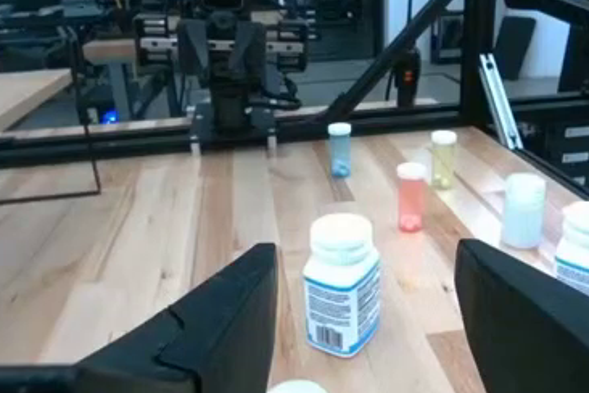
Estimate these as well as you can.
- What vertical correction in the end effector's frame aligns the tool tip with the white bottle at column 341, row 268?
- 0.11 meters down
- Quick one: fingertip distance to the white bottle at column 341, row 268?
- Approximately 0.21 meters
